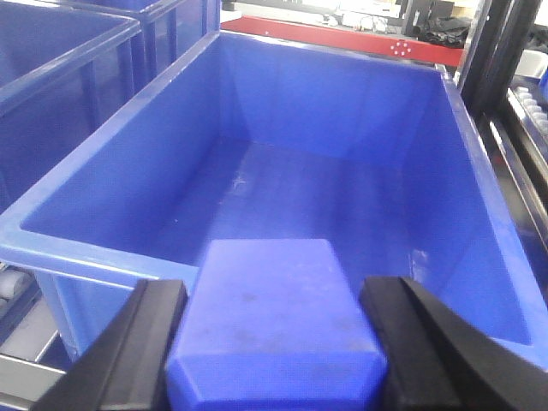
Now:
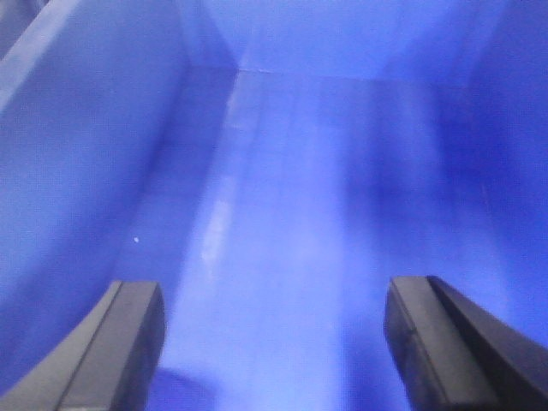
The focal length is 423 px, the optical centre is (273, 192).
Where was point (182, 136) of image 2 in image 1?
[210, 172]
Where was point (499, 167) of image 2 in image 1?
[414, 208]
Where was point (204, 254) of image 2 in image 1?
[219, 235]
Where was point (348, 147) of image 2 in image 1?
[320, 192]
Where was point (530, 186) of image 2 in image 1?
[427, 210]
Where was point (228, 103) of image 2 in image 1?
[242, 158]
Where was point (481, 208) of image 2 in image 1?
[403, 234]
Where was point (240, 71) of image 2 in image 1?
[252, 142]
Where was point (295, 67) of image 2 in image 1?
[290, 143]
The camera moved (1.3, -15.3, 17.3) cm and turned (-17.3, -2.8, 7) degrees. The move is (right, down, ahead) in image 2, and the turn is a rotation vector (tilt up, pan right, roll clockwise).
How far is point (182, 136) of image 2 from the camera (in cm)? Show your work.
Same point in image 1: (210, 172)
Lens distortion: small
With the camera's turn undone = (210, 172) rotated by (17.3, 2.8, -7) degrees = (218, 46)
Disparity in y = 46 - 136 = -90 px
Pixels from centre = 46 - 192 = -146 px
Depth = (focal length · move down - pixels from centre · move ahead) / disparity = (423 · (-15.3) - (-146) · 17.3) / (-90) = (-6471.9 - (-2525.8)) / (-90) = -3946.1 / (-90) = 43.8 cm
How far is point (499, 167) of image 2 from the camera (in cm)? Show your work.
Same point in image 1: (414, 208)
Lens distortion: small
With the camera's turn undone = (414, 208) rotated by (17.3, 2.8, -7) degrees = (437, 57)
Disparity in y = 57 - 167 = -110 px
Pixels from centre = 57 - 192 = -135 px
Depth = (focal length · move down - pixels from centre · move ahead) / disparity = (423 · (-15.3) - (-135) · 17.3) / (-110) = (-6471.9 - (-2335.5)) / (-110) = -4136.4 / (-110) = 37.6 cm
